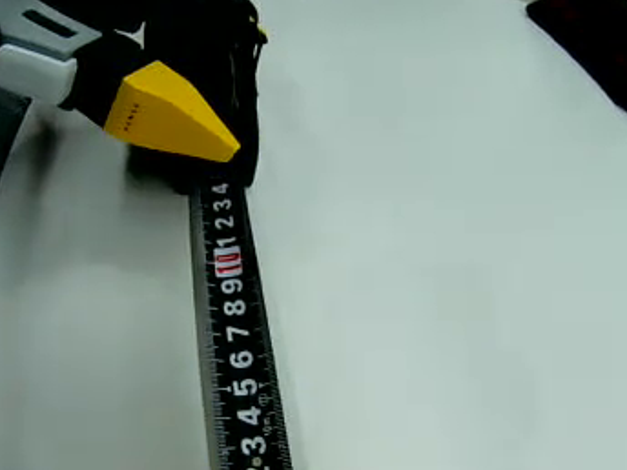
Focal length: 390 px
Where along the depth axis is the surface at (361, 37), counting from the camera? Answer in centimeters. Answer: Approximately 28.4 cm
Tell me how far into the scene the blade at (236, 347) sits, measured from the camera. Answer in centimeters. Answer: Approximately 12.1 cm
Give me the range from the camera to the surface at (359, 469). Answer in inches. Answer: Approximately 4.7 in
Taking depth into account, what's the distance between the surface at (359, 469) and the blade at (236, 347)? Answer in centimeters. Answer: Approximately 6.4 cm
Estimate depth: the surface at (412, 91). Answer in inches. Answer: Approximately 9.7 in
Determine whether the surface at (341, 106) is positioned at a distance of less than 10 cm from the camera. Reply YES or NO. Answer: NO
